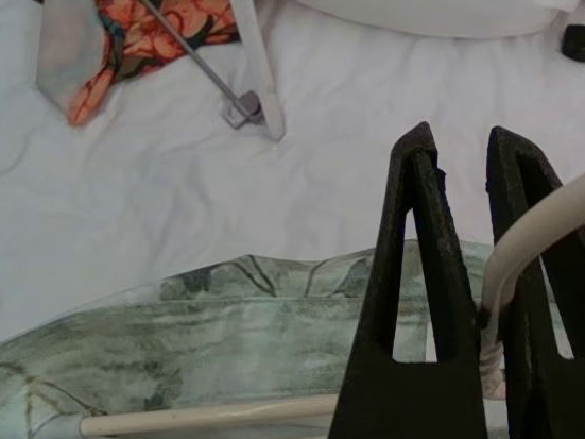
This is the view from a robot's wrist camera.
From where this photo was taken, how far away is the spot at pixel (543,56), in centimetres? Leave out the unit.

89.5

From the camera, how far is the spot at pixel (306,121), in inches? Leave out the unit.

34.1

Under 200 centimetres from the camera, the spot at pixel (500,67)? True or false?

true

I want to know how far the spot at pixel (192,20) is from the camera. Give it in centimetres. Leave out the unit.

92.0

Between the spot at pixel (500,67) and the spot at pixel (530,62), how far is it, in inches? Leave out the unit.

1.8

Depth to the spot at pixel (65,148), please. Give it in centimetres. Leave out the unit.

86.6

